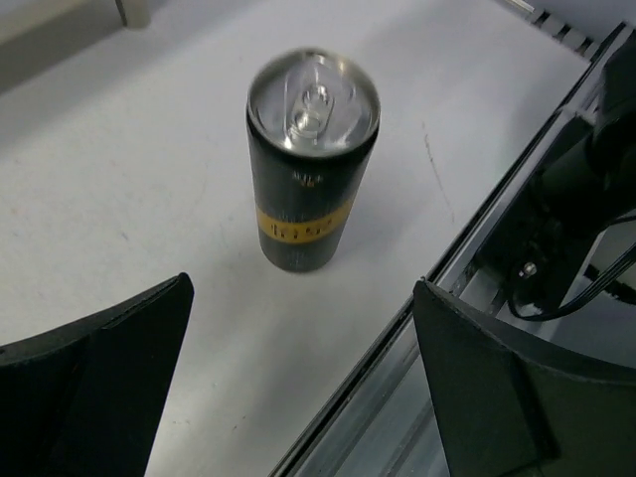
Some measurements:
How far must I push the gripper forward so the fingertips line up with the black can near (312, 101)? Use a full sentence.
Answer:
Only counting the approach direction, the black can near (312, 101) is forward of the fingertip plane by 6 cm.
